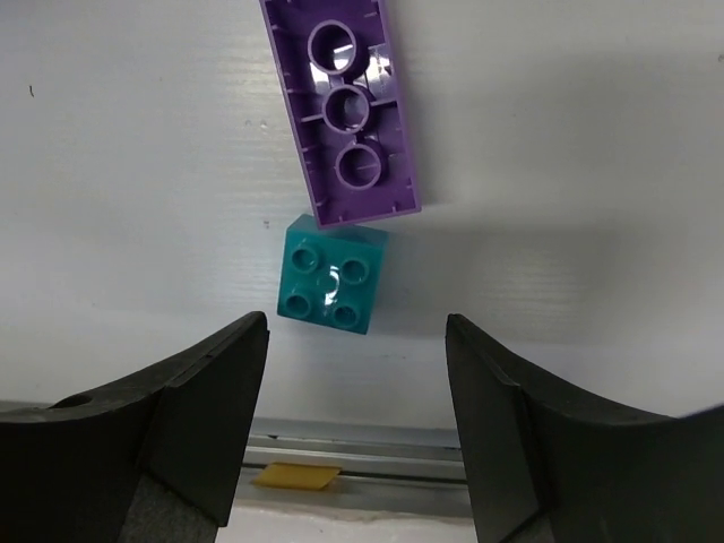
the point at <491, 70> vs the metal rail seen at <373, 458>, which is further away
the metal rail seen at <373, 458>

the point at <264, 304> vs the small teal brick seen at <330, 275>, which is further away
the point at <264, 304>

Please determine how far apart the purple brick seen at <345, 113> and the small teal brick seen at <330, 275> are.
1.9 inches

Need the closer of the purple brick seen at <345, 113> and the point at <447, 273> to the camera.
the purple brick seen at <345, 113>

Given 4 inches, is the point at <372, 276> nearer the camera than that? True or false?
false

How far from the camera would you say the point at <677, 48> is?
4.9 inches

